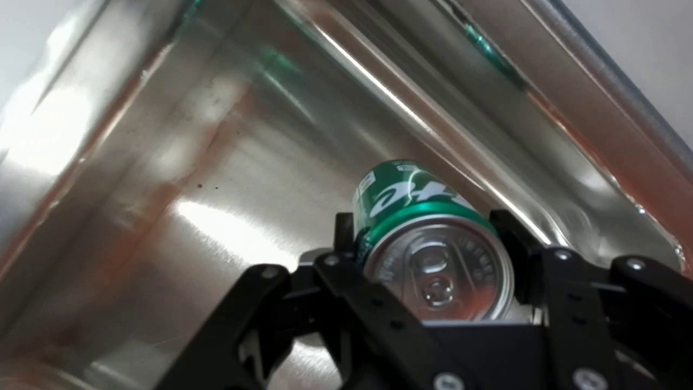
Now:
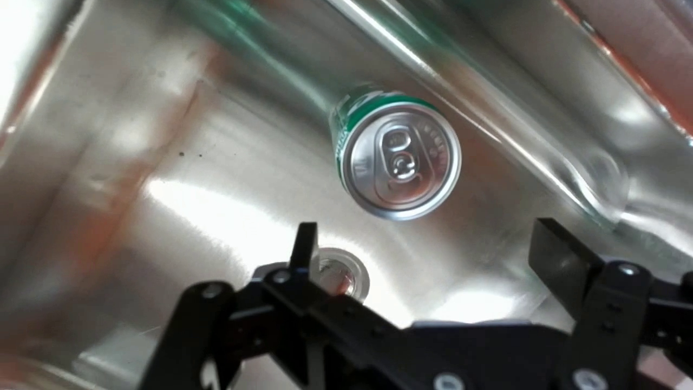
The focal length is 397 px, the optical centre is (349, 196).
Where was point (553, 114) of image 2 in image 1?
[533, 171]
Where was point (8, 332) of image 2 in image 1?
[29, 336]
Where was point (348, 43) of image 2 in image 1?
[358, 98]
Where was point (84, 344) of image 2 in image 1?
[96, 353]
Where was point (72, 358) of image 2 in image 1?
[84, 366]
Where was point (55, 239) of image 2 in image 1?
[84, 253]
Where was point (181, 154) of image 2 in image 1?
[199, 185]
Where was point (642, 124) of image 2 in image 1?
[602, 190]
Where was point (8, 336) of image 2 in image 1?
[28, 340]
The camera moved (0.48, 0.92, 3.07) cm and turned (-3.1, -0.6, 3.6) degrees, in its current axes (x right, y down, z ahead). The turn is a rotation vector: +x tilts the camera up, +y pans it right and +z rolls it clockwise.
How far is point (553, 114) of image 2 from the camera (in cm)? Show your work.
In image 1: (533, 171)
Lens distortion: small
Without the rotation = (533, 171) rotated by (3.1, 0.6, -3.6) degrees = (537, 137)
Parallax in y = 137 - 114 = 23 px
Pixels from centre = 137 - 196 = -59 px
Depth = (focal length * move down - pixels from centre * move ahead) / parallax = (397 * 0.92 - (-59) * 3.07) / 23 = (365.24 - (-181.13)) / 23 = 546.37 / 23 = 23.8 cm
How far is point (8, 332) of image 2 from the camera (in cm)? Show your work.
In image 1: (29, 336)
Lens distortion: small
Without the rotation = (29, 336) rotated by (3.1, 0.6, -3.6) degrees = (50, 330)
Parallax in x = 50 - 8 = 42 px
Pixels from centre = 50 - 349 = -299 px
Depth = (focal length * move right - pixels from centre * move ahead) / parallax = (397 * 0.48 - (-299) * 3.07) / 42 = (190.56 - (-917.93)) / 42 = 1108.49 / 42 = 26.4 cm
